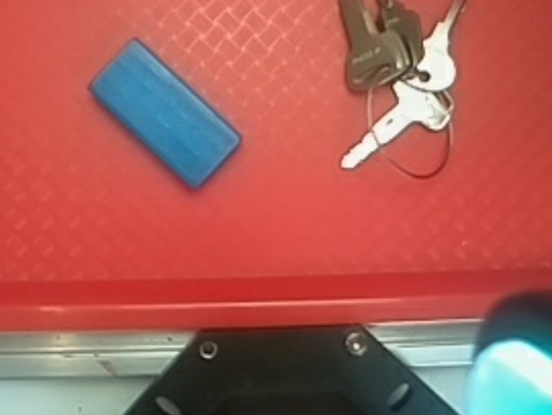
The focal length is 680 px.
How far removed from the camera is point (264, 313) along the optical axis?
0.27m

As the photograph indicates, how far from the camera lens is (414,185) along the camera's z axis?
0.941 ft

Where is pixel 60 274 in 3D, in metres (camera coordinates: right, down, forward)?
(-0.089, 0.028, 0.277)

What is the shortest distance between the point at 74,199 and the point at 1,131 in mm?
42

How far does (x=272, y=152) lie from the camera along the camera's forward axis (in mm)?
282

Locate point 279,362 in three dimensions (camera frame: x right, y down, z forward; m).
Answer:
(0.001, 0.061, 0.271)

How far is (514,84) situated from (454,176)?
0.155ft

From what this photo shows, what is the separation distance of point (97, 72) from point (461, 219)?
165mm

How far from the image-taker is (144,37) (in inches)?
10.89

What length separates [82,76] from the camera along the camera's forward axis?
275 mm

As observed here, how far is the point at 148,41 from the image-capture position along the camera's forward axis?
10.90 inches

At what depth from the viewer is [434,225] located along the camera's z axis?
28.8 centimetres

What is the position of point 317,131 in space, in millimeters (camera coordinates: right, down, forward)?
(18, -31, 283)

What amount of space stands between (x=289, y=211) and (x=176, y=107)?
6.4 cm

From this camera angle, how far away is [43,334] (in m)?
0.28

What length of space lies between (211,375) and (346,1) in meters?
0.16

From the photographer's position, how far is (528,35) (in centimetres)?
28.9

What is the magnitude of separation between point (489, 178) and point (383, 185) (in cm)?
4.5
